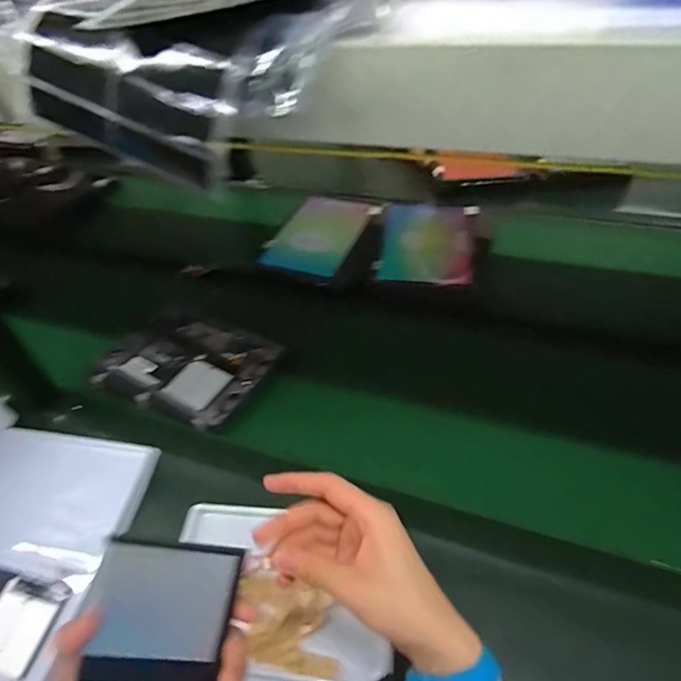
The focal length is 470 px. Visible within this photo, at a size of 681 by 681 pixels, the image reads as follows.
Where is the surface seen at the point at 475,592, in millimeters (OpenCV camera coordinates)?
(143, 268, 496)

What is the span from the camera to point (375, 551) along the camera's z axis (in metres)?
0.322

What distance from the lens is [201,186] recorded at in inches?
43.80

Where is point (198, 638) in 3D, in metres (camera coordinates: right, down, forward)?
(-0.093, 0.196, 0.294)

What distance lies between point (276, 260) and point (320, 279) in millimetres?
91

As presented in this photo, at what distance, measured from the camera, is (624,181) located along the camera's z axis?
101.3cm

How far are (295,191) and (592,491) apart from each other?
879mm

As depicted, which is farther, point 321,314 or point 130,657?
point 321,314

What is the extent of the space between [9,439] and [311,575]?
0.561 metres

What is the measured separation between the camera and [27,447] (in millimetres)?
632

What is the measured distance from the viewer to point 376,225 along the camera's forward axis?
91.1 centimetres

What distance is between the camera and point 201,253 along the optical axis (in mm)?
1039

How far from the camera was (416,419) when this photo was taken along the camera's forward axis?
731 mm

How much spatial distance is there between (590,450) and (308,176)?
2.714ft

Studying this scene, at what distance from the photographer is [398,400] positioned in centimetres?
74.4

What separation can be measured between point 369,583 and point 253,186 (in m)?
0.996

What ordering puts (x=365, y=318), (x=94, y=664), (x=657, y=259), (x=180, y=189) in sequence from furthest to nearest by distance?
(x=180, y=189), (x=657, y=259), (x=365, y=318), (x=94, y=664)

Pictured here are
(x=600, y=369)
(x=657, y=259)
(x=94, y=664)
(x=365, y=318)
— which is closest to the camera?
(x=94, y=664)

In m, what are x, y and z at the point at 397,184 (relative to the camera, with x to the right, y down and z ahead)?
(0.127, -0.355, 1.102)

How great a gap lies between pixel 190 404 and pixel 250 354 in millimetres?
118

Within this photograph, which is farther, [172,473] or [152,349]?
[152,349]

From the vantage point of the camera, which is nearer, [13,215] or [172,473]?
[172,473]

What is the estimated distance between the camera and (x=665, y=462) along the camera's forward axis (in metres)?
0.572
